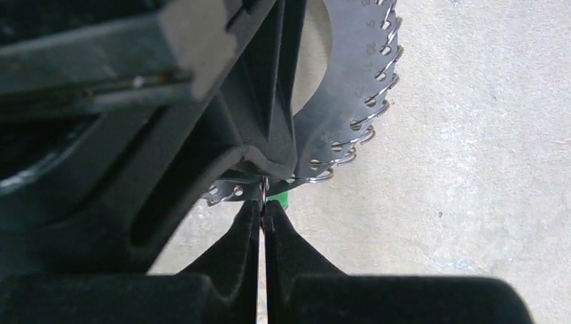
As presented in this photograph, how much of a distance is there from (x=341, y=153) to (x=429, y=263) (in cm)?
11.4

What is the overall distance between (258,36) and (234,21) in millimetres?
35

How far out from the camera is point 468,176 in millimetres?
223

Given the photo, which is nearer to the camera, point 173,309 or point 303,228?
point 173,309

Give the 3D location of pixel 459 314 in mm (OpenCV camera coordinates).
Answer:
(15, 13, 33)

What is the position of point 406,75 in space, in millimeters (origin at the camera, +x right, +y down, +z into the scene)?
(64, -46, 210)

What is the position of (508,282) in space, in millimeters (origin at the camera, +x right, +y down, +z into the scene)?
(135, 73, 238)

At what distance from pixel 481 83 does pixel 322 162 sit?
0.107m

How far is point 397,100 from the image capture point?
0.213m

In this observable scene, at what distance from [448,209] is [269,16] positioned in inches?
6.93

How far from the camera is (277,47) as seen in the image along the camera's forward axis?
102 millimetres

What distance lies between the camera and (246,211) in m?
0.127

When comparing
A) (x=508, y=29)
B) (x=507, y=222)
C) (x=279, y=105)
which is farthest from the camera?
(x=507, y=222)

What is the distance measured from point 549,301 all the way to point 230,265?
0.243m

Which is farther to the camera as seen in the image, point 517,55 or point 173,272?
point 173,272

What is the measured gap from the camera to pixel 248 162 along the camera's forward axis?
3.98 inches

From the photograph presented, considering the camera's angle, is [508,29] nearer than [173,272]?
Yes

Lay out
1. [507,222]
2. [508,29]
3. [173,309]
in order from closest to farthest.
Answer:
[173,309] → [508,29] → [507,222]

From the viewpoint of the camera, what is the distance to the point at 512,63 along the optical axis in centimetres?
20.7

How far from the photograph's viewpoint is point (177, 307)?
32 millimetres

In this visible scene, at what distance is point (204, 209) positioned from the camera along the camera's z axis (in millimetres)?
234

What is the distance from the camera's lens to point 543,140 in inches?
8.52

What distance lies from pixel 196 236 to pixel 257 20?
18.7cm
